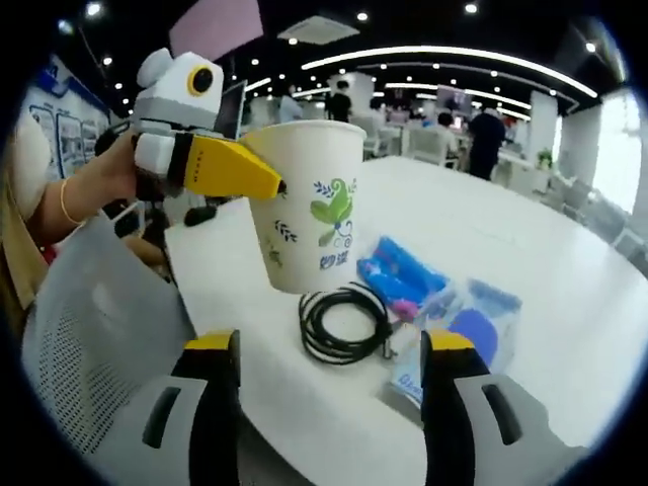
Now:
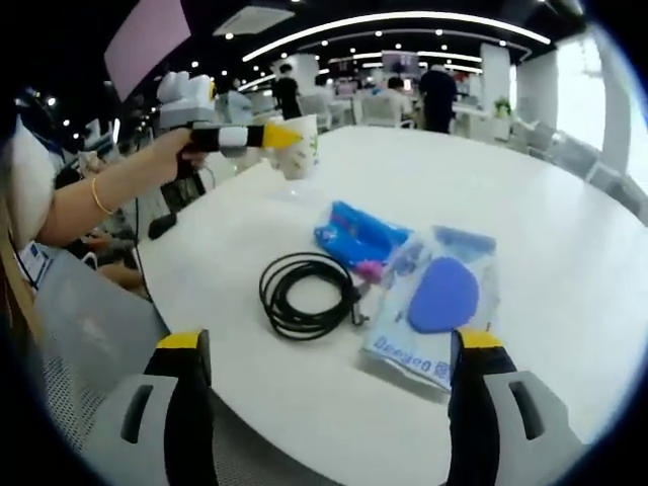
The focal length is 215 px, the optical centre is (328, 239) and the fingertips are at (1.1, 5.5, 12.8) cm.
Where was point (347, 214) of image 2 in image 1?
[392, 250]
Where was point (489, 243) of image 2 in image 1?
[515, 302]
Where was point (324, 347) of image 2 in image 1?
[351, 375]
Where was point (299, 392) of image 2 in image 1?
[319, 411]
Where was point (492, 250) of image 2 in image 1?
[517, 309]
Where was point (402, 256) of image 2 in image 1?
[436, 301]
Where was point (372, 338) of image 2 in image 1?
[397, 373]
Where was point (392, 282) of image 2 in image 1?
[423, 324]
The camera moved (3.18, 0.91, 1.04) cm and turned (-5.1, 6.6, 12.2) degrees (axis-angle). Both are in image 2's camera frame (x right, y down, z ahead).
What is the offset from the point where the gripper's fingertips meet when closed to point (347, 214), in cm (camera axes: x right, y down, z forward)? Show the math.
In image 1: (392, 250)
Lens distortion: too large to triangulate
Depth by eye ~ 30.7 cm
Right of the camera = (x - centre x) * depth / focal length = (347 - 328) * 30.7 / 215 = 2.7 cm
Down from the camera = (y - centre y) * depth / focal length = (214 - 239) * 30.7 / 215 = -3.6 cm
From the fingertips = (right, down, depth) - fingertips = (2.7, -3.6, 30.7) - (1.1, 5.5, 12.8) = (1.6, -9.1, 17.9) cm
Between the fingers? no
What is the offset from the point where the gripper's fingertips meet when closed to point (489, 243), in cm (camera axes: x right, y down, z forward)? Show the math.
In image 1: (515, 302)
Lens distortion: too large to triangulate
Depth by eye ~ 22.8 cm
Right of the camera ~ 21.5 cm
Down from the camera ~ 0.6 cm
From the fingertips = (right, down, depth) - fingertips = (21.5, 0.6, 22.8) - (1.1, 5.5, 12.8) = (20.4, -4.9, 10.0) cm
Between the fingers? no
